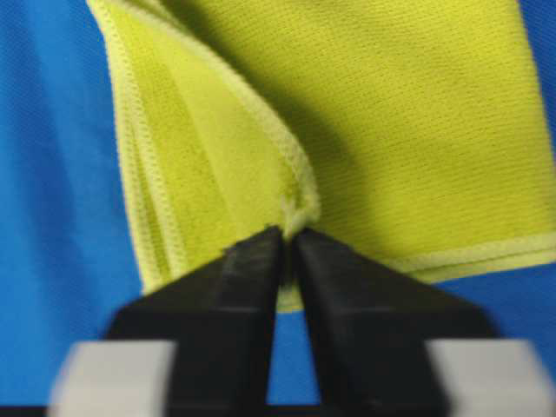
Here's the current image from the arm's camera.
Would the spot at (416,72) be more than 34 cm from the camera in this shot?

no

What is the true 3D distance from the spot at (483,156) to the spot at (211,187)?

8.5 cm

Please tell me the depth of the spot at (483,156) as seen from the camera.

17.3 cm

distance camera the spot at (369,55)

17.5 cm

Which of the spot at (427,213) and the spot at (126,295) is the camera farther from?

the spot at (126,295)

